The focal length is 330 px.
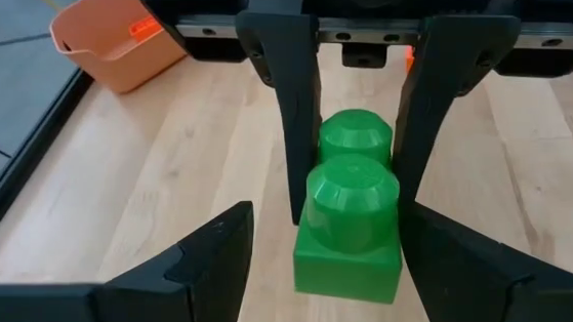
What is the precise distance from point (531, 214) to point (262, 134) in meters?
0.222

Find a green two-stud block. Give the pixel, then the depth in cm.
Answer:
(349, 217), 8.7 cm

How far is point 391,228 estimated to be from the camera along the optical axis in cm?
9.4

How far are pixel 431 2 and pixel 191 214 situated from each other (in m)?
0.241

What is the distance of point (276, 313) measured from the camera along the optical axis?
220 millimetres

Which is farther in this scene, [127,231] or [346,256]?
[127,231]

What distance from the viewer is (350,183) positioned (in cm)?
9.0

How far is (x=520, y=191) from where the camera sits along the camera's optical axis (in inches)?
8.68

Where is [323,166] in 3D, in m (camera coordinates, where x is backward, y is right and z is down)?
(-0.098, 0.011, 0.002)

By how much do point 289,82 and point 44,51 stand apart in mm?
2933

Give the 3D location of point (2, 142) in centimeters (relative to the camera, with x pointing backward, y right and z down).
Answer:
(-189.0, -159.5, -10.6)

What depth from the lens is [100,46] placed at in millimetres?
478

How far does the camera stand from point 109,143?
1.264 feet

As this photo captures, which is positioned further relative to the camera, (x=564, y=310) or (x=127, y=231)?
(x=127, y=231)

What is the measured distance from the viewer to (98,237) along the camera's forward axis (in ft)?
0.999

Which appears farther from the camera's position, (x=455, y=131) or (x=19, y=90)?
(x=19, y=90)

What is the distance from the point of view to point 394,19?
12.8cm
